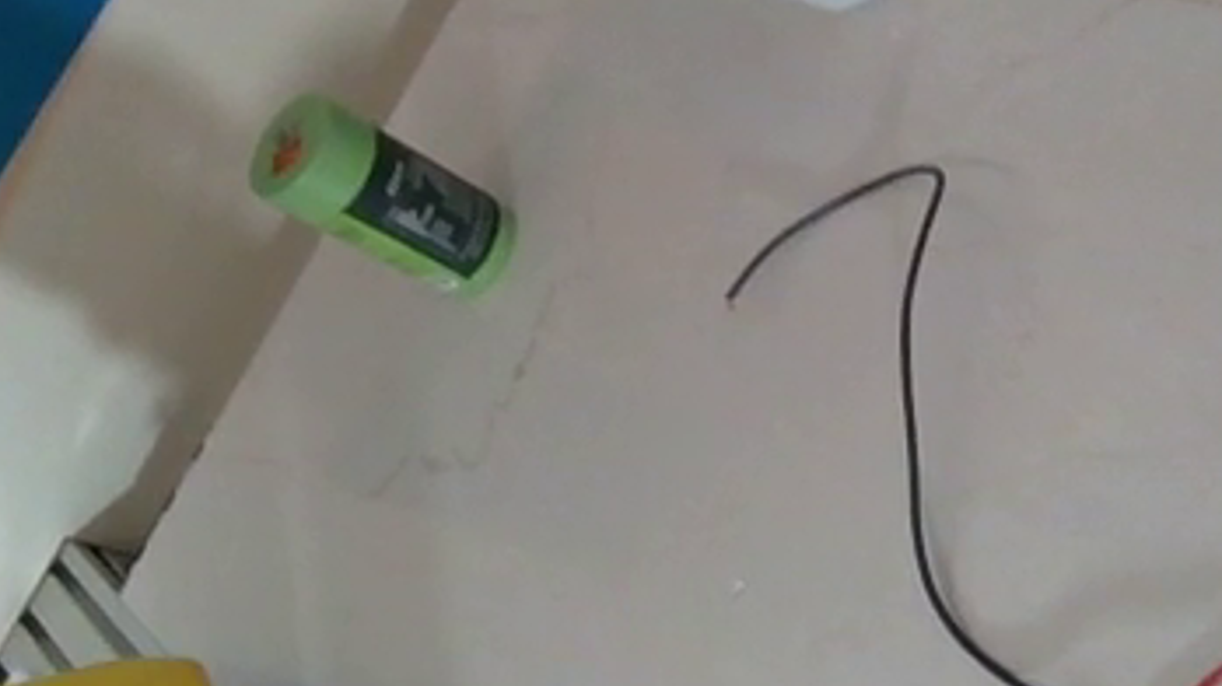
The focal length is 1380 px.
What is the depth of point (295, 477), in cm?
64.6
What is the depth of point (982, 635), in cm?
41.2
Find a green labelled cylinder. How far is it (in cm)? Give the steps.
Position in the image: (341, 173)
Endpoints: (265, 129), (502, 271)
Apparent span = sqrt((502 - 265)^2 + (271 - 129)^2) = 276 px
Actual span ≈ 11.7 cm
Depth = focal length * actual span / apparent span = 1380 * 11.7 / 276 = 58.5 cm
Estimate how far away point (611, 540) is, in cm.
51.4
